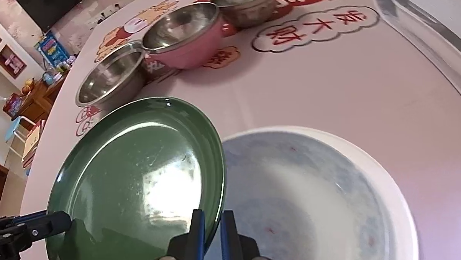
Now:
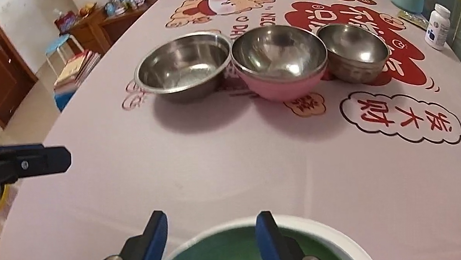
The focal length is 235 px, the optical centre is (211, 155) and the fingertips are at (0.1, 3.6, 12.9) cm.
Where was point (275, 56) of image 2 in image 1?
[181, 34]
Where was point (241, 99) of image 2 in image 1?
[167, 80]
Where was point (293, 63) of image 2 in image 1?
[196, 32]
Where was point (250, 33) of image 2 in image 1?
[154, 26]
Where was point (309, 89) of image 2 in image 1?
[215, 41]
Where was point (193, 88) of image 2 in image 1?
[122, 87]
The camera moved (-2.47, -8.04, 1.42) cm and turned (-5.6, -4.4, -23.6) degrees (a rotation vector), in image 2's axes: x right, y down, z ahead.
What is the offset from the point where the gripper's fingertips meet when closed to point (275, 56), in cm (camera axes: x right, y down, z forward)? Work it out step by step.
Same point in image 1: (181, 34)
Lens distortion: too large to triangulate
Depth by eye ≈ 28.7 cm
Right of the camera ≈ 8.6 cm
Down from the camera ≈ -13.3 cm
Offset = (right, down, depth) − fingertips = (8.6, -13.3, 28.7) − (0.1, 3.6, 12.9) = (8.5, -16.9, 15.8) cm
Would the fingertips close on that exact spot? no
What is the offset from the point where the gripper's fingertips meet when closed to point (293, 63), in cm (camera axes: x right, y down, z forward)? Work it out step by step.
Same point in image 1: (196, 32)
Lens distortion: too large to triangulate
Depth by eye ≈ 27.8 cm
Right of the camera ≈ 10.7 cm
Down from the camera ≈ -12.0 cm
Offset = (right, down, depth) − fingertips = (10.7, -12.0, 27.8) − (0.1, 3.6, 12.9) = (10.6, -15.6, 14.9) cm
Would the fingertips close on that exact spot? no
